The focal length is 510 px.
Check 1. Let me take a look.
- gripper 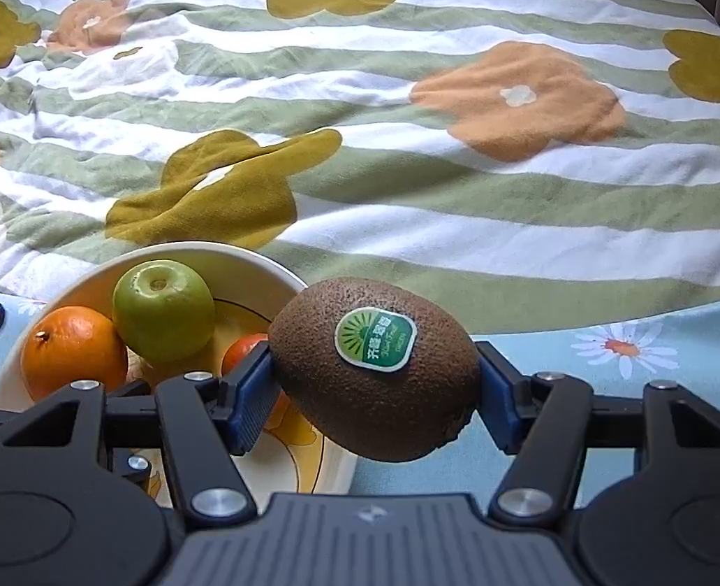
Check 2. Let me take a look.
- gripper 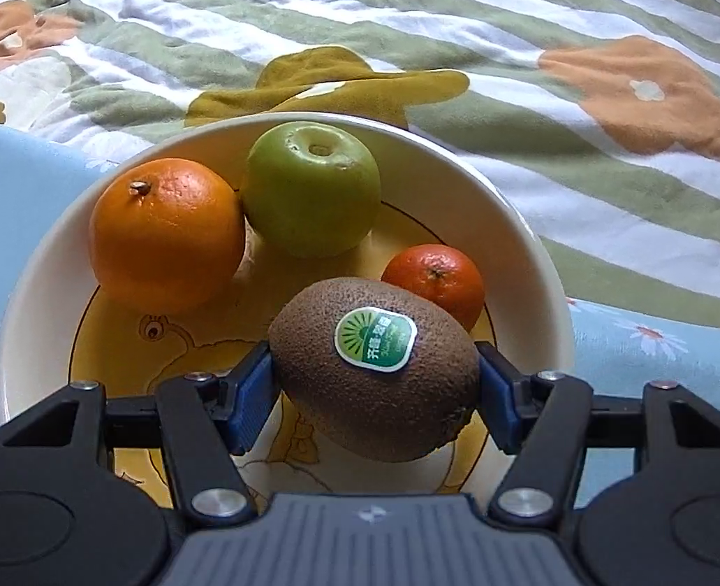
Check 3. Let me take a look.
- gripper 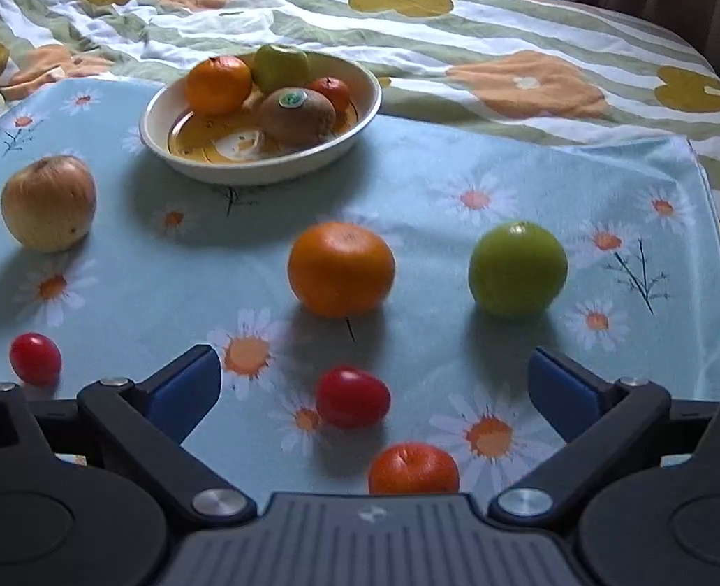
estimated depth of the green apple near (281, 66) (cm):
41.7
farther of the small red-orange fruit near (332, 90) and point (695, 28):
point (695, 28)
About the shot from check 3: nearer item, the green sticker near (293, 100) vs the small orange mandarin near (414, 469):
small orange mandarin
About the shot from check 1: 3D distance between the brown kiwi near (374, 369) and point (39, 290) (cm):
58.0
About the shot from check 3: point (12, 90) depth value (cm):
90.1
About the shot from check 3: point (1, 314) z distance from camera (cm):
29.6
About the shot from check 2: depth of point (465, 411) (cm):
12.0
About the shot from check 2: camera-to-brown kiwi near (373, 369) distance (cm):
11.7
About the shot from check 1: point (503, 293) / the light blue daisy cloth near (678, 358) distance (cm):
24.7
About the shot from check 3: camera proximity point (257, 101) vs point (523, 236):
point (523, 236)
